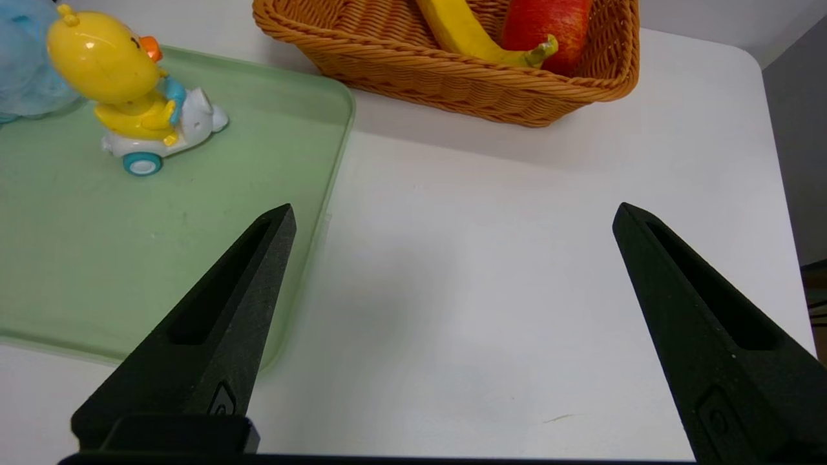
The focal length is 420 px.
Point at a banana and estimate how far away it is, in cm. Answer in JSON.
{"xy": [460, 34], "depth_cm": 36.6}
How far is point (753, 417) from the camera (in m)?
0.07
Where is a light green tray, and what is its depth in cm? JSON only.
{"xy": [116, 236], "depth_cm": 31.6}
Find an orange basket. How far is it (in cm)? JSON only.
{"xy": [366, 39], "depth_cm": 29.6}
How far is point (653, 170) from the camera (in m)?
0.38
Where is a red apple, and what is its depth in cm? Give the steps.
Location: (566, 26)
Opposite edges: (503, 26), (585, 39)
Apparent size = √((585 - 503)² + (39 - 26)²) = 83 px
True size ≈ 6.7 cm
Distance from the camera = focal length × true size / apparent size = 420 × 6.7 / 83 = 33.9 cm
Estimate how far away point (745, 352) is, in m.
0.07
